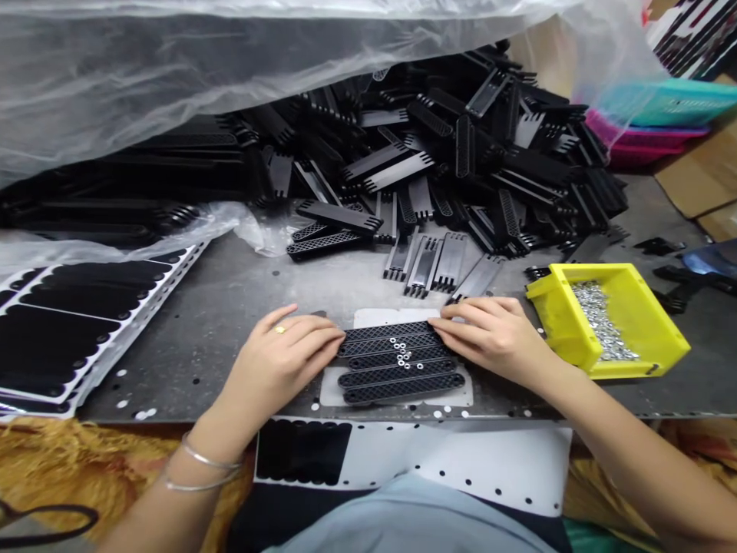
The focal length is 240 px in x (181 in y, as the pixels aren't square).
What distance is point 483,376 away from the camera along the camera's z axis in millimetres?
302

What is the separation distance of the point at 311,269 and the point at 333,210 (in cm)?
12.2

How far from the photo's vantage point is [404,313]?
34.2 cm

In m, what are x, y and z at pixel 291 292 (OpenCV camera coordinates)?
(-0.111, 0.030, 0.360)

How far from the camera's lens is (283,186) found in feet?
1.289

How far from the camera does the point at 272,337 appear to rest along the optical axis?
0.781ft

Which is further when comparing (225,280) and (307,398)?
(225,280)

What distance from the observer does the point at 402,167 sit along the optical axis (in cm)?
41.0

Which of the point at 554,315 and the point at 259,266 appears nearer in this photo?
the point at 554,315

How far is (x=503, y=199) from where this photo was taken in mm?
399

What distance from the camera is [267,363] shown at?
8.34 inches

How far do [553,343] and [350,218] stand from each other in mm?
360

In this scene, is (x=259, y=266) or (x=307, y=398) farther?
(x=259, y=266)

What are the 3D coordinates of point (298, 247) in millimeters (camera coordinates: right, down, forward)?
(-101, -56, 362)

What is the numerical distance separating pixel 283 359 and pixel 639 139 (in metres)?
0.786

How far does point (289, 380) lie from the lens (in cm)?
22.1

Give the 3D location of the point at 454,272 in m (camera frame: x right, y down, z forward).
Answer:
(0.130, -0.008, 0.360)

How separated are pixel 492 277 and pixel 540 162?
281mm

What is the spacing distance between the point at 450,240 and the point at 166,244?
37.9cm

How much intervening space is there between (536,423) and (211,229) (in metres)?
0.518

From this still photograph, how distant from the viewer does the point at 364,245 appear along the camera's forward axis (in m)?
0.404
